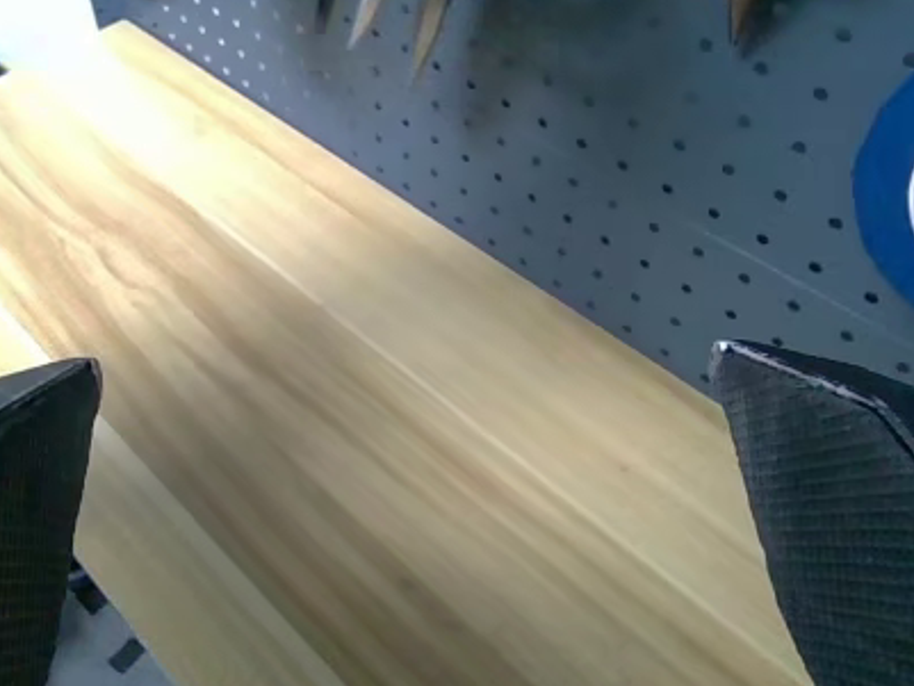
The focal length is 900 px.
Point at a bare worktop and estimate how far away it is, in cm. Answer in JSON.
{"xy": [361, 509], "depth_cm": 43.8}
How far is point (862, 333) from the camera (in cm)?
39.0
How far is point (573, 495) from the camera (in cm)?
43.5
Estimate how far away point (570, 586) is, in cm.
40.3
